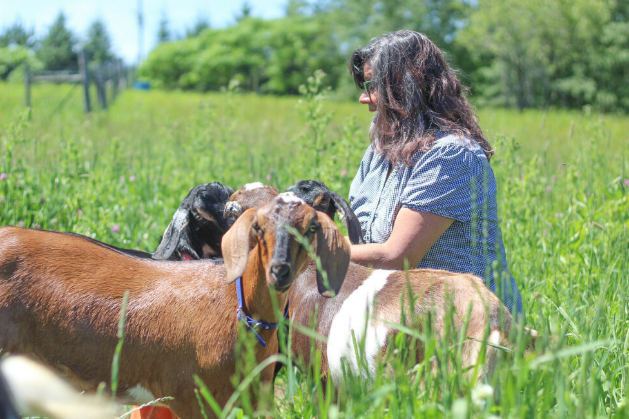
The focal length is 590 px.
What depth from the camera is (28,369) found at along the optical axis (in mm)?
1292

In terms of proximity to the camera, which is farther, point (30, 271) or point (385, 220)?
point (385, 220)

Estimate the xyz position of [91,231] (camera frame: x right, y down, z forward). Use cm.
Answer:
(-136, 13, 357)

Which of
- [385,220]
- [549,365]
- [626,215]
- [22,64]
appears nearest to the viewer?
[549,365]

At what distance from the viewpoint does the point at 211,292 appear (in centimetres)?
226

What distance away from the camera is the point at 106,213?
362 centimetres

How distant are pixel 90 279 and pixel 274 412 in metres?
0.91

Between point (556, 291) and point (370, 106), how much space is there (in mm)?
1277

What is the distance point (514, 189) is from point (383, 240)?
1389mm

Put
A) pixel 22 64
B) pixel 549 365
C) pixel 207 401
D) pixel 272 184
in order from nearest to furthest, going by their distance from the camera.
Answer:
pixel 549 365, pixel 207 401, pixel 272 184, pixel 22 64

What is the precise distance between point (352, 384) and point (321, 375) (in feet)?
2.84

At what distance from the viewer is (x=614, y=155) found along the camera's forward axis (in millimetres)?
5646

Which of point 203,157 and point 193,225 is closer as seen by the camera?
point 193,225

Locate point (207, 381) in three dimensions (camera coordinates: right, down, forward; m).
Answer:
(-0.39, 0.63, 2.14)

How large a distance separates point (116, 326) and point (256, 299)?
0.56 metres

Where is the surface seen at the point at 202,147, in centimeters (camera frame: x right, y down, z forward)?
(-94, -52, 494)

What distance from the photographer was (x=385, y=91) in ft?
9.21

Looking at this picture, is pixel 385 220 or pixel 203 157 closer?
pixel 385 220

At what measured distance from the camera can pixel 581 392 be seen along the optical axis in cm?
116

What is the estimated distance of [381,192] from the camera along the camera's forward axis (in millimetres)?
2830

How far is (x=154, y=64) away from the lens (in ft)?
147

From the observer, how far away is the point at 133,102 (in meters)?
18.6

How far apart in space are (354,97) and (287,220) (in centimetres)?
3268
